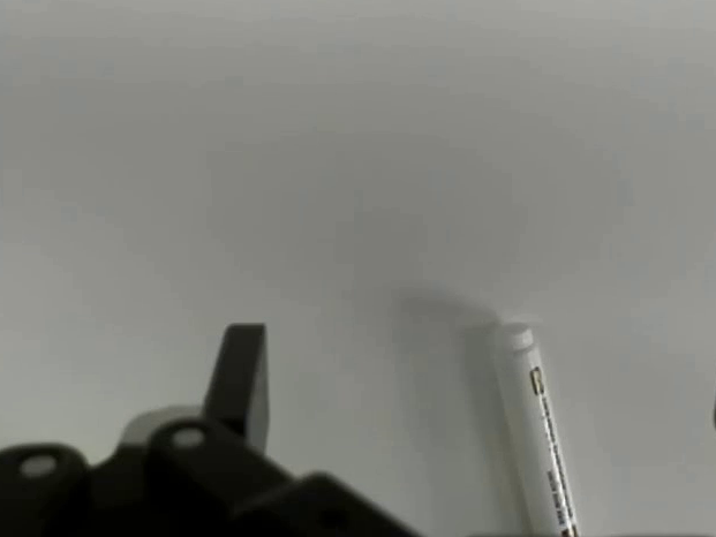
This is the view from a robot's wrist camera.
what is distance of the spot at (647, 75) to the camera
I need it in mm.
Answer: ~254 millimetres.
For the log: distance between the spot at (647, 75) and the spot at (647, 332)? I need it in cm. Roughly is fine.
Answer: ~8 centimetres.
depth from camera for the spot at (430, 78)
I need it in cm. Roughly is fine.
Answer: ~25 centimetres.
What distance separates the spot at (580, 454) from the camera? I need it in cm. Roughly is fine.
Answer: ~29 centimetres.
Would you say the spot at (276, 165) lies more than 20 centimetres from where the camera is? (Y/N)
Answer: Y.
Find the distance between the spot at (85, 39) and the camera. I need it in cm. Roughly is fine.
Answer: ~25 centimetres.
